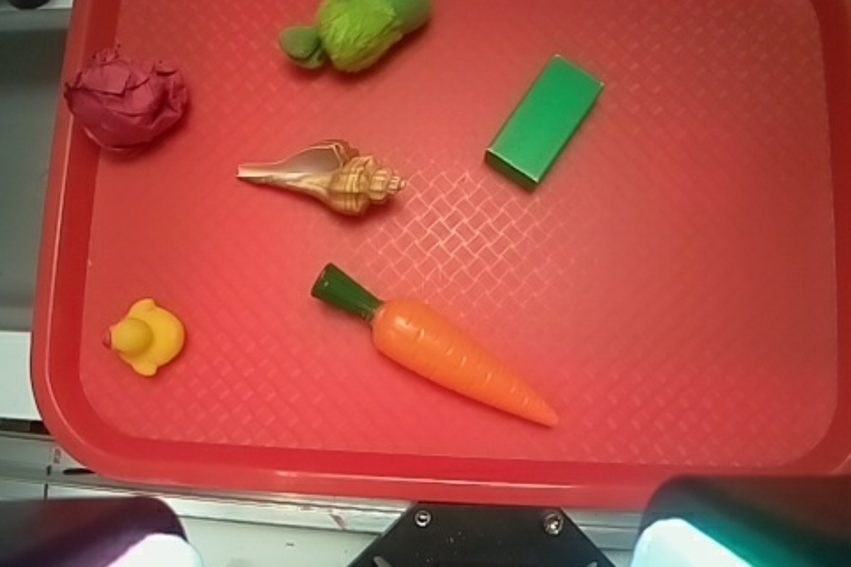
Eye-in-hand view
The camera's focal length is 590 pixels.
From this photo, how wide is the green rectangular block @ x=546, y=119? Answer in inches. 1.2 in
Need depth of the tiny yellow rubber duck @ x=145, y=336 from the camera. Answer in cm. 27.2 cm
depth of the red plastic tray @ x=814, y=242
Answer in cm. 27.9 cm
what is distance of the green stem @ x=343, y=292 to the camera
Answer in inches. 10.4 in
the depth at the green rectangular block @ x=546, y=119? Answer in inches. 11.0 in
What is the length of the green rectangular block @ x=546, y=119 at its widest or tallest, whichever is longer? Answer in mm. 65 mm
